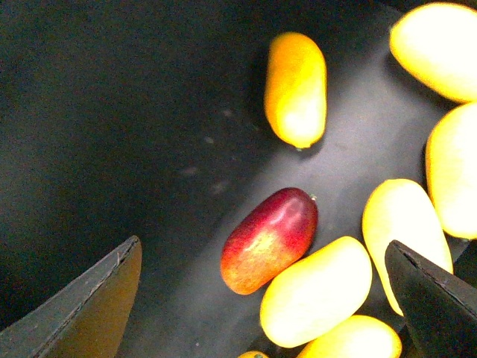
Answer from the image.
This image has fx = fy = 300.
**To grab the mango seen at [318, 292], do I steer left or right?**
right

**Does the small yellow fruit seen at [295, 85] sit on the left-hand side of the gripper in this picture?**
no

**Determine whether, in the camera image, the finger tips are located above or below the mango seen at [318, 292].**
above

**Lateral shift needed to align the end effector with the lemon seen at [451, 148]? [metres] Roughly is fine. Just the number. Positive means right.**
+0.16

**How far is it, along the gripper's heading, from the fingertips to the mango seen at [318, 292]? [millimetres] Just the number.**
85

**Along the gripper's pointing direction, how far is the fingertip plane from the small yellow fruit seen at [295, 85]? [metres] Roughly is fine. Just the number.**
0.20

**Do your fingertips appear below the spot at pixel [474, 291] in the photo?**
no

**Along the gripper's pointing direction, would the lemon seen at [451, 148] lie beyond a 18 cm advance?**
no

